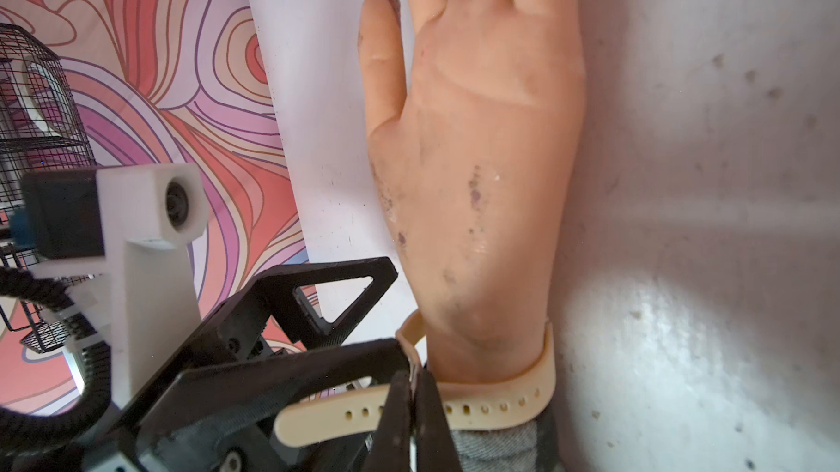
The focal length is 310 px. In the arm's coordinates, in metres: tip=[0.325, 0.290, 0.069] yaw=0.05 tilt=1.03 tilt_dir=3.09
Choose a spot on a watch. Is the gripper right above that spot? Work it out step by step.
Watch: pixel (502, 402)
Spot straight below the gripper: (461, 368)
Error right in the image ≈ 0.013 m
Error up in the image ≈ -0.006 m
Image right, in the arm's axes = (cos(yaw), sin(yaw)) = (cos(0.05), sin(0.05)) = (0.999, 0.050)
Image up, in the arm's axes = (-sin(yaw), cos(yaw)) = (-0.050, 0.999)
Move = error right × image right + error up × image up = 0.013 × (0.999, 0.050) + (-0.006) × (-0.050, 0.999) = (0.013, -0.005) m
Target = tip + move = (0.325, 0.290) + (0.013, -0.005) = (0.338, 0.285) m
Distance to move = √(0.013² + (-0.005)²) = 0.014 m
Lined up (within 0.02 m)? 0.014 < 0.02, so yes
